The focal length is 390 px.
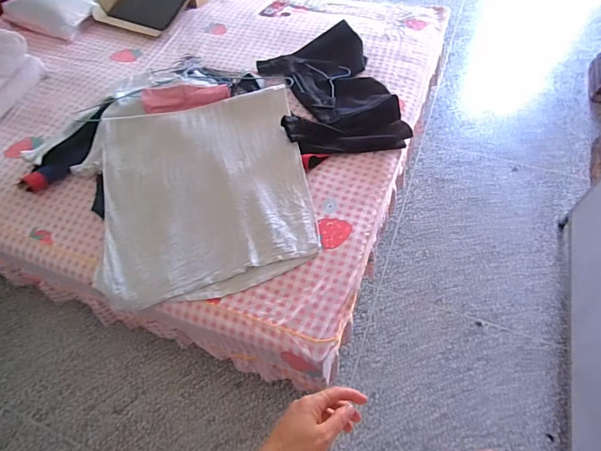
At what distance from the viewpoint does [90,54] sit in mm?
1785

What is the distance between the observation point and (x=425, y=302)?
1593 millimetres

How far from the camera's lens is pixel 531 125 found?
7.051ft

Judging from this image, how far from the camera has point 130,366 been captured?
1.518 metres

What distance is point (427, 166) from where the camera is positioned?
201.4 centimetres

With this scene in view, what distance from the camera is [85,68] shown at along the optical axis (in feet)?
5.654

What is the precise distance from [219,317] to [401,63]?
1.262 m

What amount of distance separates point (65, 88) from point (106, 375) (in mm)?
1180

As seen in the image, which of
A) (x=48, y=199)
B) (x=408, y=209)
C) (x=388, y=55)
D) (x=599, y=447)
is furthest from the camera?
(x=408, y=209)

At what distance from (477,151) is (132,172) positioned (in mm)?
1677

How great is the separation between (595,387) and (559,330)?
1.324 feet

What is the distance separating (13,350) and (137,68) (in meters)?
1.280

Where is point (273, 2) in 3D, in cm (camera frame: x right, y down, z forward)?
(-13.9, -114.2, 202.2)

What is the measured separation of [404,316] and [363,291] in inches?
7.38

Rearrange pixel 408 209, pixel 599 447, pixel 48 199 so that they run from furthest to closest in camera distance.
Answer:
1. pixel 408 209
2. pixel 48 199
3. pixel 599 447

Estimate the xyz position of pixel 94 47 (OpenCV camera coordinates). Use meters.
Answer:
(-0.951, -0.823, 1.821)

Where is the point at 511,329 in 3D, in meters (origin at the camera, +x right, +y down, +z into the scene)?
(0.808, 0.401, 1.513)

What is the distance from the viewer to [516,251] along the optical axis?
1701 millimetres

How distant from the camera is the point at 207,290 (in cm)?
111.9

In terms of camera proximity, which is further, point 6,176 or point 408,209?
point 408,209

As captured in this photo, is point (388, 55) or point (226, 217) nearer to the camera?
point (226, 217)

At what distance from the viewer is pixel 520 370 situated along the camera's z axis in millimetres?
1423

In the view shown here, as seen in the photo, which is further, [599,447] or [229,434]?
[229,434]
